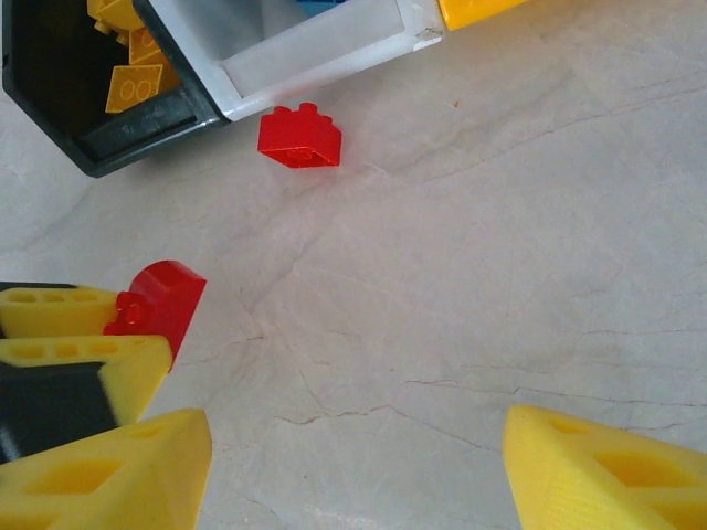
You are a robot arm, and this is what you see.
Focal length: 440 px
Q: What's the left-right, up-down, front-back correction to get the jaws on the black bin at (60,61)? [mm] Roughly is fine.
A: 184 mm left / 69 mm up / 232 mm forward
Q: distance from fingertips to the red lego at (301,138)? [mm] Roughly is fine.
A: 154 mm
